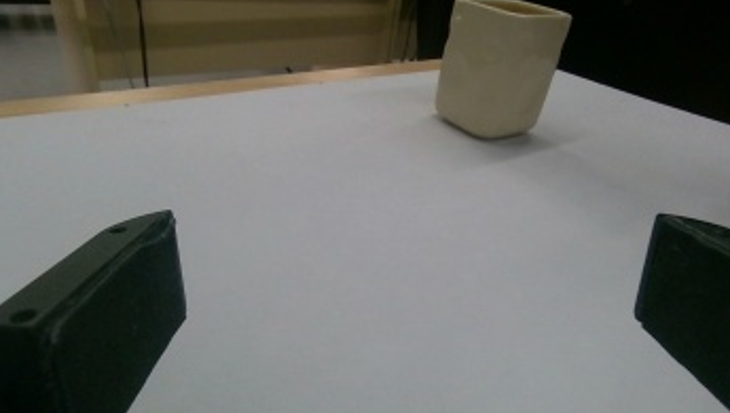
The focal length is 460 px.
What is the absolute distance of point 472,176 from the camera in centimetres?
35.7

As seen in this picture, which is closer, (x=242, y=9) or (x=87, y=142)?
(x=87, y=142)

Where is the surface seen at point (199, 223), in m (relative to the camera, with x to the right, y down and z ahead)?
(-0.095, 0.010, 0.264)

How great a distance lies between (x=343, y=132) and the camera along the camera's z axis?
401 mm

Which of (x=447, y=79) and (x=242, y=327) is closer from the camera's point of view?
(x=242, y=327)

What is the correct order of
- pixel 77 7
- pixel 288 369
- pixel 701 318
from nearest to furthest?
pixel 701 318 → pixel 288 369 → pixel 77 7

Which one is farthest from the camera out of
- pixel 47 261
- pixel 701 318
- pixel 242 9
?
pixel 242 9

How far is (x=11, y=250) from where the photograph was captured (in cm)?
22.5

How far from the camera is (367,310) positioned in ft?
0.727

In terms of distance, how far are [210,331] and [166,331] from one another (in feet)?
0.409

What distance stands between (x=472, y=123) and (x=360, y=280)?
0.231 m

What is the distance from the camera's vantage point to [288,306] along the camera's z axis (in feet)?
0.716

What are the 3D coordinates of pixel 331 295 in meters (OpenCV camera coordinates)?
(-0.017, 0.044, 0.227)

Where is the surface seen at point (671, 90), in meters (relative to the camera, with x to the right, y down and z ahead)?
(0.608, -0.230, 0.917)

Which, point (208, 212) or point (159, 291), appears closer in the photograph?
point (159, 291)

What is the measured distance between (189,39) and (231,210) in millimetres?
1482

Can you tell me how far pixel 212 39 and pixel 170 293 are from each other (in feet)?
5.553

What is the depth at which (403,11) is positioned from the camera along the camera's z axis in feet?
6.331

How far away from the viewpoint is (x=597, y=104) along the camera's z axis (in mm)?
555

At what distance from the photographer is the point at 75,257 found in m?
0.072

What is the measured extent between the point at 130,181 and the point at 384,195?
16.5 cm

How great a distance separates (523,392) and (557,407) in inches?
0.56

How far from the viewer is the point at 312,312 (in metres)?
0.216
